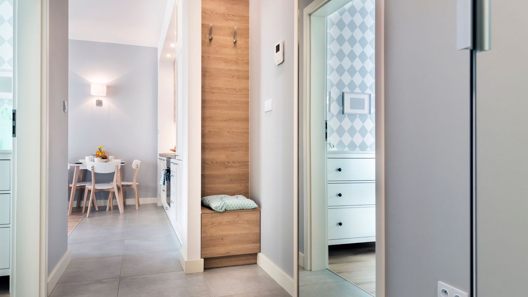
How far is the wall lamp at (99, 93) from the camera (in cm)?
575.8
